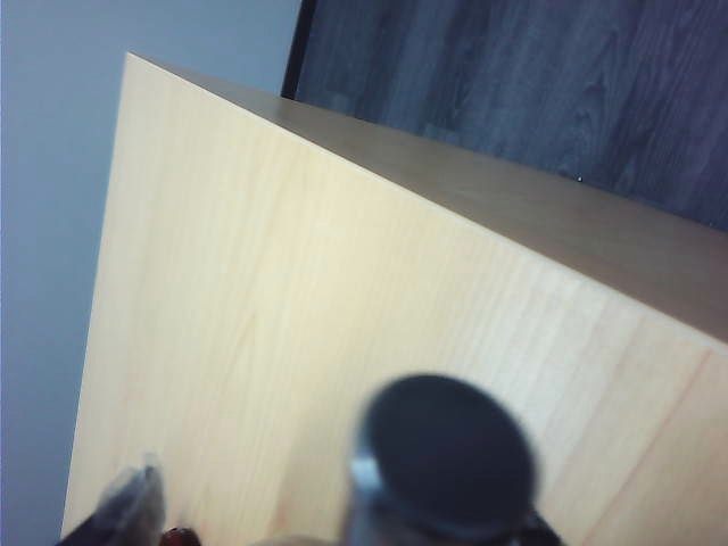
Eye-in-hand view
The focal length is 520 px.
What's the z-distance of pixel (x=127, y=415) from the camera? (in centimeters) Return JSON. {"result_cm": 45.4}
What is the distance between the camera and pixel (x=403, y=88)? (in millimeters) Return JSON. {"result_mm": 1451}
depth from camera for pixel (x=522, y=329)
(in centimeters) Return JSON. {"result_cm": 13.9}
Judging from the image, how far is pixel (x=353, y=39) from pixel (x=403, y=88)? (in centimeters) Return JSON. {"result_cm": 33.0}
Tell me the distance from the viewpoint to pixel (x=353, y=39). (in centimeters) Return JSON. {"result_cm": 164.6}
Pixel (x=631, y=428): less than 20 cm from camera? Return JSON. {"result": true}
